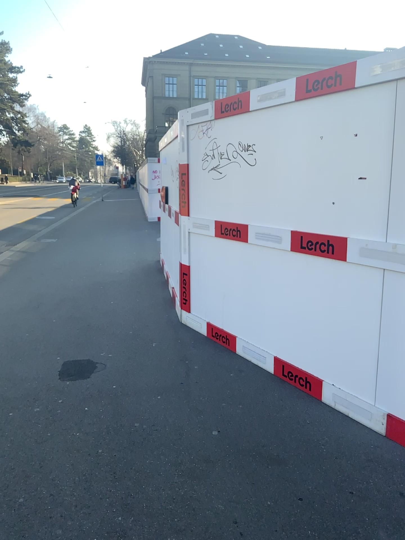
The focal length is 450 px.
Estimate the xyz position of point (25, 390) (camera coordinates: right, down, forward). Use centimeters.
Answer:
(-125, 90, 321)

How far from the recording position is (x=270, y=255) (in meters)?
3.40

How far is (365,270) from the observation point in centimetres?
266

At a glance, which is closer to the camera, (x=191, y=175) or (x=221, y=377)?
(x=221, y=377)

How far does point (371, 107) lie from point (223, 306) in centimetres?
213

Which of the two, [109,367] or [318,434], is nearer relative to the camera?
[318,434]

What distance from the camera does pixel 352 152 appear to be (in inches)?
103

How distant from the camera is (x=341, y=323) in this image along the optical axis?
9.36ft

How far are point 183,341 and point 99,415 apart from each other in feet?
4.66

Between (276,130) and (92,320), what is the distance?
2645 mm

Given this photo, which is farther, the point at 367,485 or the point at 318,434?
the point at 318,434

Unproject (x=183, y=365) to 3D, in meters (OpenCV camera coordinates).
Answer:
(-0.15, 0.82, 3.68)

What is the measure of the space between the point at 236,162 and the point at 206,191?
507 mm

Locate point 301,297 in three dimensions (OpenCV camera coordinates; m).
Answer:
(0.70, 0.23, 3.16)

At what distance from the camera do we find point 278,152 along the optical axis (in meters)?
3.18

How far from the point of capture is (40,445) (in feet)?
8.34

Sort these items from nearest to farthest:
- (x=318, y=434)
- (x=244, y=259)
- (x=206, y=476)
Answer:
(x=206, y=476) < (x=318, y=434) < (x=244, y=259)

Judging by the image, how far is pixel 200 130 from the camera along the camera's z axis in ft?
13.1

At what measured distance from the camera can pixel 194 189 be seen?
4223 millimetres

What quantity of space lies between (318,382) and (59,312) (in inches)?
115

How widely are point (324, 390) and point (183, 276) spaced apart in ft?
6.51

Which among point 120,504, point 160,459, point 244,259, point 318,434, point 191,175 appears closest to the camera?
point 120,504

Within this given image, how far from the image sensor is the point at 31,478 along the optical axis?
7.46 ft
